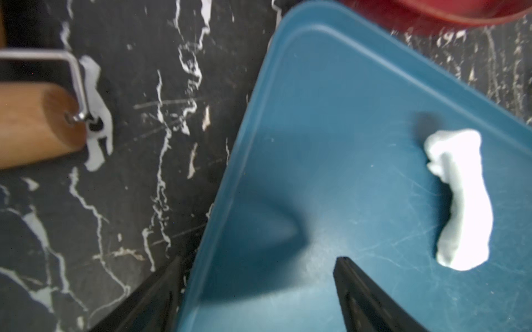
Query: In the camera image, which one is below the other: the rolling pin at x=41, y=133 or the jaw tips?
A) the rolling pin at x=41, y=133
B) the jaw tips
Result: B
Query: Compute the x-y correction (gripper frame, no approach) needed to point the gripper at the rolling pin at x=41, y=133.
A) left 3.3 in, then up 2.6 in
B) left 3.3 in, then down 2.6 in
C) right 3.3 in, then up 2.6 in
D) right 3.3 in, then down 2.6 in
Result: A
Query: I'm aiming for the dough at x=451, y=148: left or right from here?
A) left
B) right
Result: B
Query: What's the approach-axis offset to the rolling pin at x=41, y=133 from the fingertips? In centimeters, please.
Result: 0.6 cm
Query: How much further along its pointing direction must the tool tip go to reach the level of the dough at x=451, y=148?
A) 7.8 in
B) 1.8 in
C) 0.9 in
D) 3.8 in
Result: B
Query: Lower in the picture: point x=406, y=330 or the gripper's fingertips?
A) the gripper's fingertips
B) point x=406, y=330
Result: B
